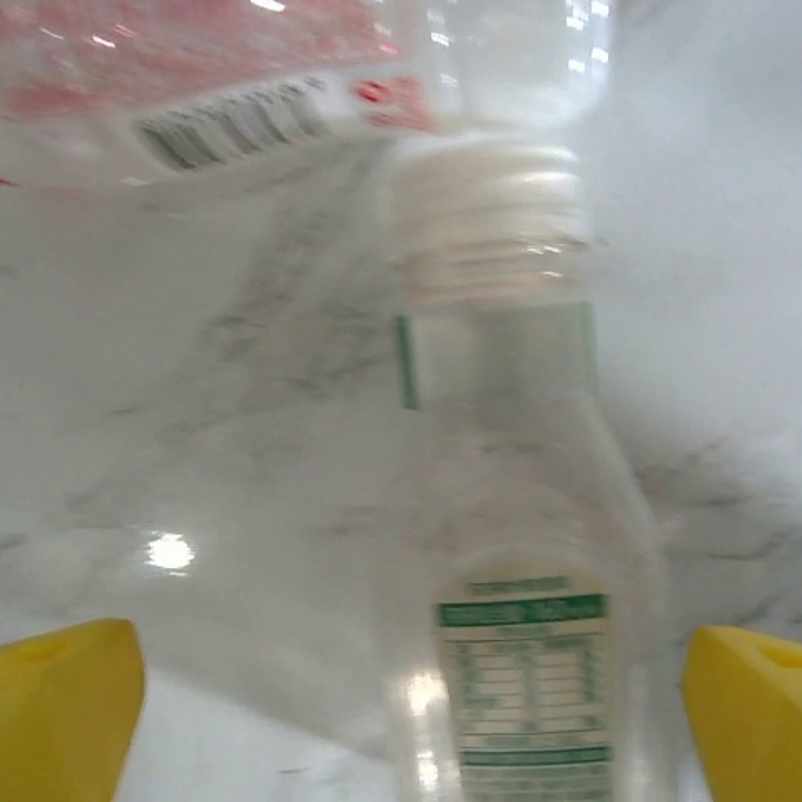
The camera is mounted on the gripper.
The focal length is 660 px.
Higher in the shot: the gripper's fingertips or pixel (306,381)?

pixel (306,381)

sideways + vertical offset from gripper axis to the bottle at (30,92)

left: 7.0 centimeters, up: 7.4 centimeters

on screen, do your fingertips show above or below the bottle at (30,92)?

below

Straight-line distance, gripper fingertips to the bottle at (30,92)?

roughly 11.8 centimeters

